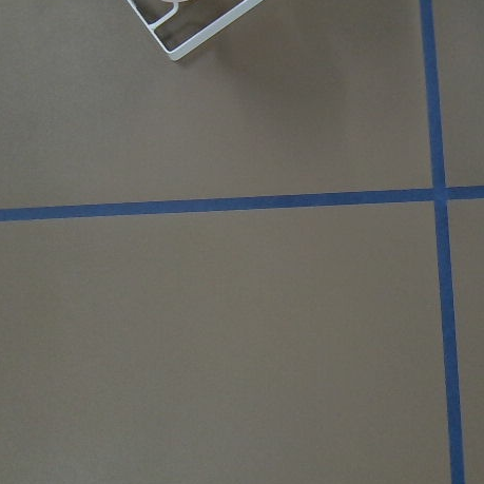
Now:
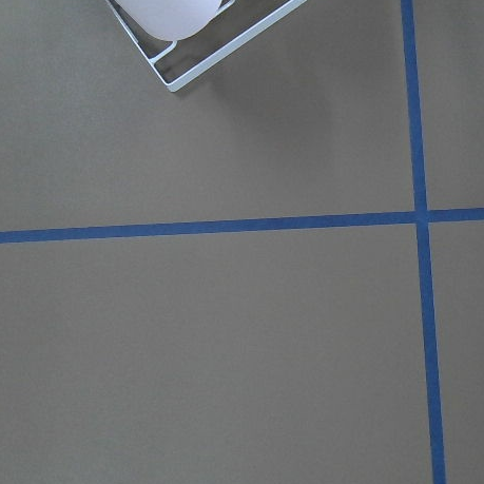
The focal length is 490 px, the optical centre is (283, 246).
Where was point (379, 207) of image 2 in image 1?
[394, 183]
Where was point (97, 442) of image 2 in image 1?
[100, 430]
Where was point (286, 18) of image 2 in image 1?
out of view
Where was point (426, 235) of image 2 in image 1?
[444, 214]
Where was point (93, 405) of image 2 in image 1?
[94, 392]
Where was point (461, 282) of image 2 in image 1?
[480, 262]
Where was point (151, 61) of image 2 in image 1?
[150, 27]
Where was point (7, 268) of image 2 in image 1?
[1, 249]
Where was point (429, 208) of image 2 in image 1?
[448, 185]
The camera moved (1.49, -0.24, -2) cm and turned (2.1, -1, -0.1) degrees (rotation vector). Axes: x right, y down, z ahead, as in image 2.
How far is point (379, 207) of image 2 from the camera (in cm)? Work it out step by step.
Match in image 1: (394, 183)
Lens distortion: small
Corrected for the turn = (394, 183) rotated by (-2.1, 1, 0.1) degrees = (403, 201)
Disparity in x = 403 - 379 = 24 px
Pixels from centre = 403 - 283 = 120 px
Depth = (focal length * move right - pixels from centre * move ahead) / disparity = (490 * 1.49 - 120 * (-2)) / 24 = (730.1 - (-240)) / 24 = 970.1 / 24 = 40.4 cm
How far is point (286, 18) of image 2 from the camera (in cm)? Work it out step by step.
Match in image 1: out of view, so can't triangulate
Estimated depth ~ 41.5 cm
